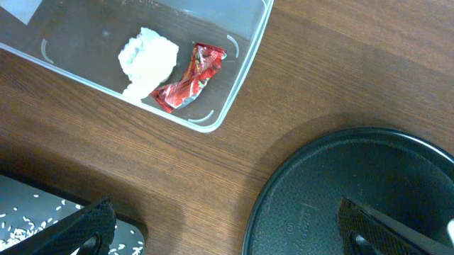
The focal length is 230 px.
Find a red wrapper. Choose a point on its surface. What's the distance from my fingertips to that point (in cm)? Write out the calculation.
Where the fingertips would meet: at (225, 209), depth ≈ 9.5 cm
Red wrapper: at (174, 95), depth ≈ 29.7 cm
Forward = object depth - fingertip depth = 29.7 - 9.5 = 20.2 cm
Right of the fingertips ≈ -6.8 cm
Down from the fingertips ≈ -7.6 cm
Straight-line distance = √(forward² + right² + down²) = √(20.2² + (-6.8)² + (-7.6)²) = 22.6 cm
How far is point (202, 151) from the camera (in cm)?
32.1
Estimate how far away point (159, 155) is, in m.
0.317
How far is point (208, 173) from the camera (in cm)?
31.7
